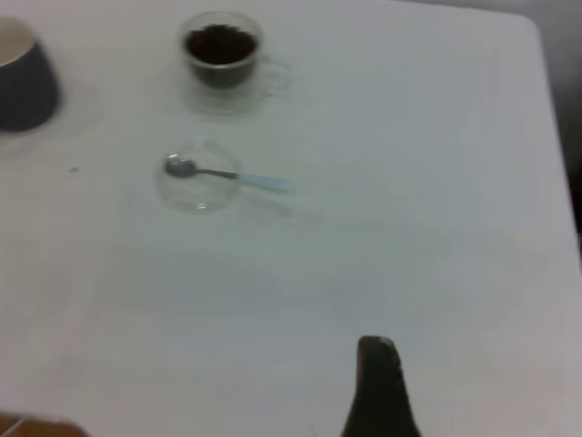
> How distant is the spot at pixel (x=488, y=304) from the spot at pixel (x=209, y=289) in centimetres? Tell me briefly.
About 25.5 centimeters, straight-line.
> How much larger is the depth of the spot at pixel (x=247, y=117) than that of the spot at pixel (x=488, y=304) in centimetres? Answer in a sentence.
Depth difference is 11.1 centimeters.
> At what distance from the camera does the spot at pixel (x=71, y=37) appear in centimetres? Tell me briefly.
Somewhere near 67.6 centimeters.
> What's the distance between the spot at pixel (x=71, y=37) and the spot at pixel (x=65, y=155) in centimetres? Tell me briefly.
Close to 18.4 centimeters.
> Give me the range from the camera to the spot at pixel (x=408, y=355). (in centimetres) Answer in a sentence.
Its depth is about 48.0 centimeters.
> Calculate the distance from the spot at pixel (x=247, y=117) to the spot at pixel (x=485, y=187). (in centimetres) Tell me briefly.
Straight line: 26.5 centimeters.
